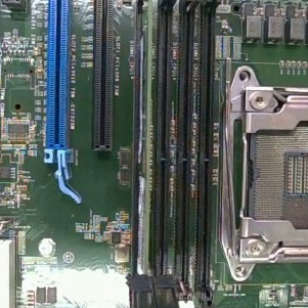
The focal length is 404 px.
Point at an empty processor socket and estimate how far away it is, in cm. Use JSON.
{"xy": [305, 174], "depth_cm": 19.4}
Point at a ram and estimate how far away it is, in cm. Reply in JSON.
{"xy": [148, 131], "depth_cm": 18.9}
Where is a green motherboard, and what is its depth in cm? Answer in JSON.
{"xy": [22, 219], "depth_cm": 19.0}
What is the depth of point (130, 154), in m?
0.192
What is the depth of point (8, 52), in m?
0.188
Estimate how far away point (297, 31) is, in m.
0.190
